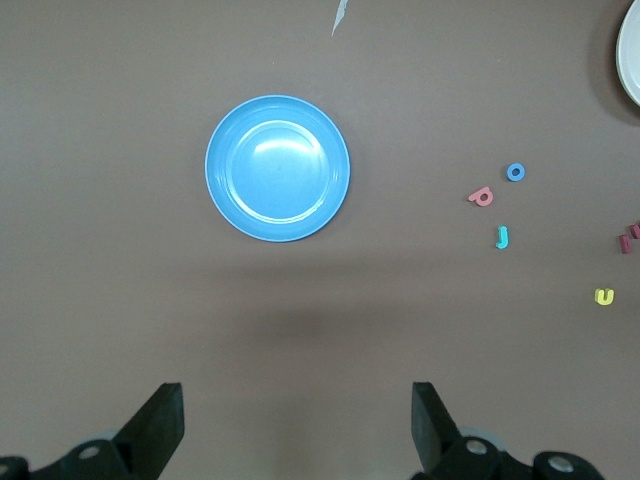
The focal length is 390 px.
<question>How much up or down, in end-effector terms, separates the jaws' aim from the blue plate at 276,160?
Options: 14.6 centimeters up | 14.6 centimeters down</question>
<answer>14.6 centimeters up</answer>
<question>How far ahead, along the approach direction, is the blue plate at 276,160 from the gripper fingers?
Options: 19.4 centimeters | 39.8 centimeters</question>
<answer>39.8 centimeters</answer>
<question>Side of the blue plate at 276,160 with respect to the end effector: left or right?
Options: left | right</question>
<answer>left</answer>
